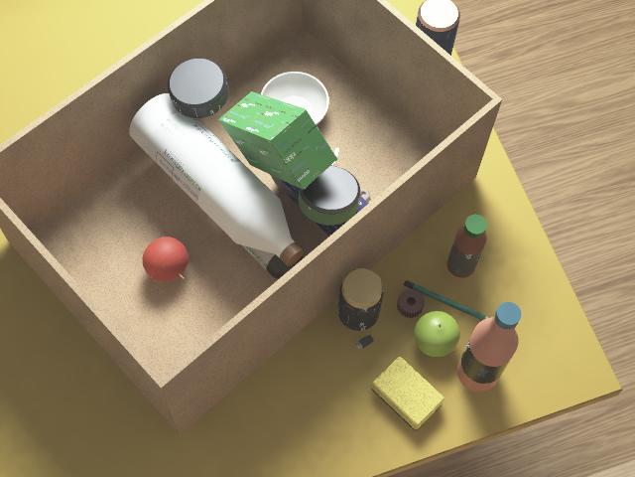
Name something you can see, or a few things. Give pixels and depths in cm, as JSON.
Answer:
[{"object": "bottle", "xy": [213, 178], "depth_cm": 141.1}, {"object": "sponge", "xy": [407, 394], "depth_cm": 140.2}]

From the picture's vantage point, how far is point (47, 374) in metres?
1.435

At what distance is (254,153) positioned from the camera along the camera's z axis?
4.671 ft

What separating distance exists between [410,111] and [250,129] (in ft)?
1.088

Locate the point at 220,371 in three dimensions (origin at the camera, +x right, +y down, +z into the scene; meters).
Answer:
(-0.127, 0.173, 1.329)

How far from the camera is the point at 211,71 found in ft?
4.749

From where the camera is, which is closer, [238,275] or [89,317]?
[89,317]

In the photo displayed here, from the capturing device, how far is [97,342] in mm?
1453

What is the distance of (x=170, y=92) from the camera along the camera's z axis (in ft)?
4.720

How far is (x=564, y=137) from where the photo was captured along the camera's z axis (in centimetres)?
243.3

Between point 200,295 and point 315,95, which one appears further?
point 315,95

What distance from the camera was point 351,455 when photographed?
139.5 cm

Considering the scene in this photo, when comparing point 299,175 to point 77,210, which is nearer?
point 299,175

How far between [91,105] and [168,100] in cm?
11.4

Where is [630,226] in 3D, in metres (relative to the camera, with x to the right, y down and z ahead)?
(0.720, -0.029, 2.336)

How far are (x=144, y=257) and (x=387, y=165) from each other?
1.334 ft

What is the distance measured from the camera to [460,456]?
209.9cm

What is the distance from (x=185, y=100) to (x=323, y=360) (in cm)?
41.7
